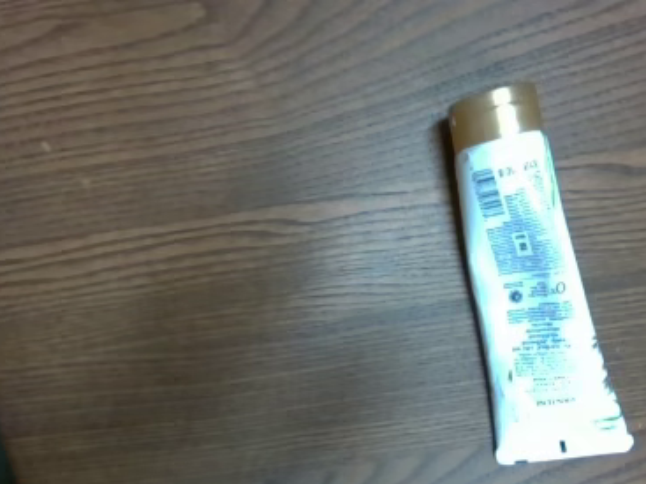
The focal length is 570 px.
**Question:** Am I right that the gold cap is wider than 4 cm?
A. No B. Yes
**Answer:** A

**Question:** I'm curious how long the gold cap is.
A. 14.4 cm B. 8.2 cm C. 25.5 cm D. 4.6 cm
**Answer:** D

